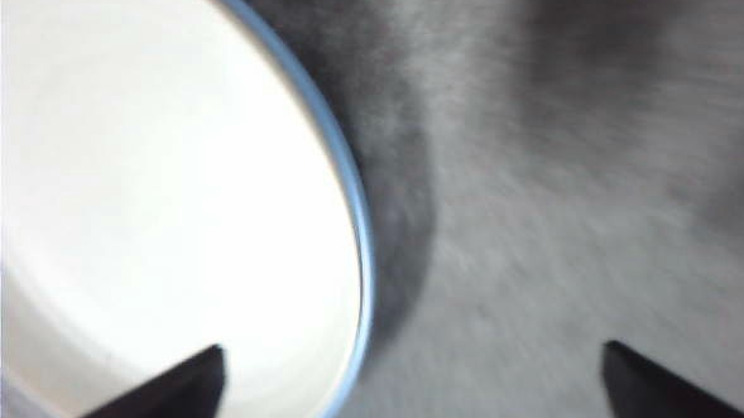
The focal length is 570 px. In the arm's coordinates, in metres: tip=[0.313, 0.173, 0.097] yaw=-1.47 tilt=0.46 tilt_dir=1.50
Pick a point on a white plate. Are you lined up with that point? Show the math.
White plate: pixel (183, 206)
Going straight down, the gripper lands at: (510, 263)
Error right in the picture ≈ -0.120 m
Error up in the picture ≈ 0.007 m
Picture right, in the arm's axes = (cos(yaw), sin(yaw)) = (cos(-1.47), sin(-1.47)) = (0.101, -0.995)
Picture up, in the arm's axes = (-sin(yaw), cos(yaw)) = (0.995, 0.101)
Move = error right × picture right + error up × picture up = -0.120 × (0.101, -0.995) + 0.007 × (0.995, 0.101) = (-0.005, 0.120) m
Target = tip + move = (0.313, 0.173) + (-0.005, 0.120) = (0.308, 0.293) m
Distance to move = √((-0.005)² + 0.120²) = 0.120 m
Lined up (within 0.02 m)? 0.120 ≥ 0.02, so no
